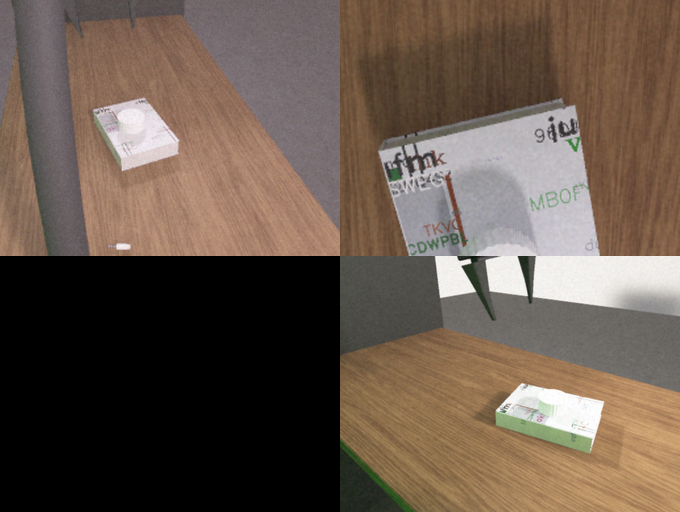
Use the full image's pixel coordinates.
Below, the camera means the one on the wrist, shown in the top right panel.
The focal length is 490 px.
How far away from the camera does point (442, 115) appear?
0.333 metres

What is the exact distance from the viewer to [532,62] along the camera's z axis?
336 mm

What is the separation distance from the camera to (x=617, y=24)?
0.340 metres

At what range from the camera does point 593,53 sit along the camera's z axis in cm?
34.1
